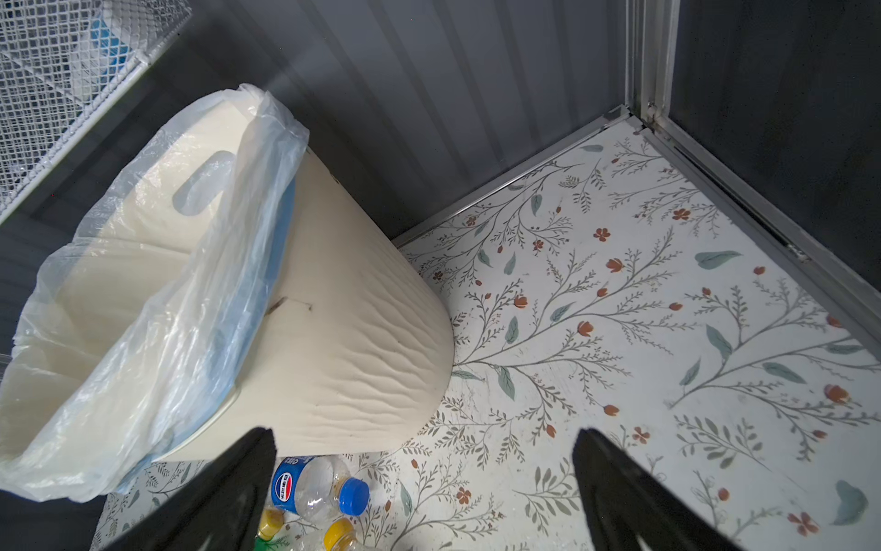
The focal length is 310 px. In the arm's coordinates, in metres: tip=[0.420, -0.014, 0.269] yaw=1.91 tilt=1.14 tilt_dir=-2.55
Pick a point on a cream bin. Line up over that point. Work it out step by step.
Cream bin: pixel (343, 342)
Where the gripper would land: (558, 479)
Gap right in the image ≈ -0.096 m
Gap up in the image ≈ 0.073 m
Image right, in the arm's axes = (cos(yaw), sin(yaw)) = (cos(1.91), sin(1.91)) = (-0.333, 0.943)
Image up, in the arm's axes = (-sin(yaw), cos(yaw)) = (-0.943, -0.333)
Move = gap right × image right + gap up × image up = -0.096 × (-0.333, 0.943) + 0.073 × (-0.943, -0.333) = (-0.037, -0.115) m
Goal = tip + move = (0.420, -0.014) + (-0.037, -0.115) = (0.383, -0.129) m
Length of the move = √((-0.037)² + (-0.115)²) = 0.121 m
Lined up before the move (within 0.02 m)? 0.121 ≥ 0.02, so no
